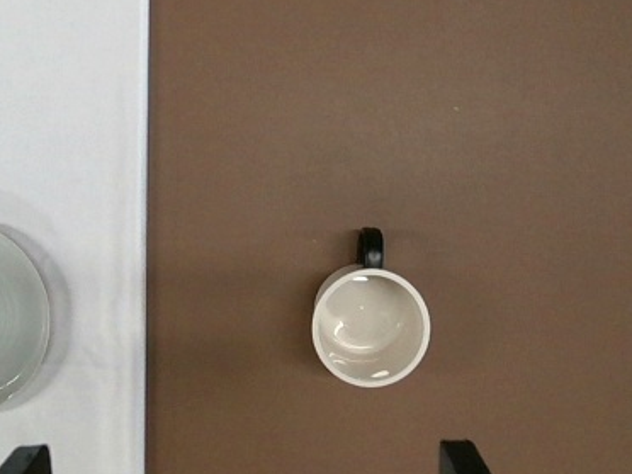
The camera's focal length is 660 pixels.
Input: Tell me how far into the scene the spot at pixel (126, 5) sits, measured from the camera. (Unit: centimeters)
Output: 59.0
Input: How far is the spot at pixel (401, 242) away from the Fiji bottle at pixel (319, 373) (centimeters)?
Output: not in the image
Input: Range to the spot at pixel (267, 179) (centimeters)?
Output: 60.5
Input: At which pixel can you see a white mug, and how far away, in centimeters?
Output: (367, 325), 61.6 cm
